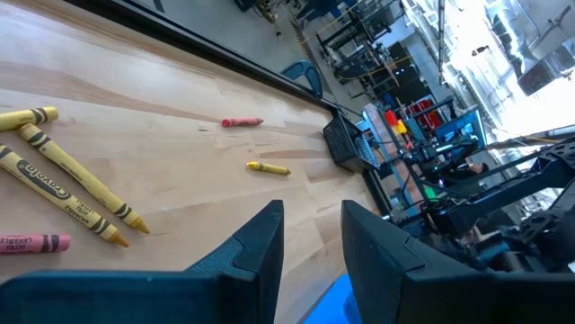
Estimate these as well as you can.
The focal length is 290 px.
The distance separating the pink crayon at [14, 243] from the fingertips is 144 mm.
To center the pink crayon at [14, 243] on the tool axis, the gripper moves 140 mm left and 26 mm down.
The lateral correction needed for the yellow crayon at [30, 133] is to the left.
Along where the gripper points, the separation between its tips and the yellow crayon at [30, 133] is 63 mm.
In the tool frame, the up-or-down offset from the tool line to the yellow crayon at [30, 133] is 16 mm up.
